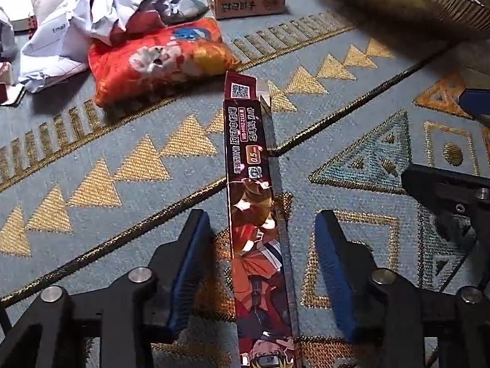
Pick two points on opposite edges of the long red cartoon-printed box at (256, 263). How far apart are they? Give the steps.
Physical span: about 1.9 cm
Opposite edges: (231, 266), (283, 260)
Span in pixels = sqrt((283 - 231)^2 + (266 - 260)^2) = 52 px
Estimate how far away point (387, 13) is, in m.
0.203
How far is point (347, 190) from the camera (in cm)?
14.6
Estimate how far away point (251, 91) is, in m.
0.157
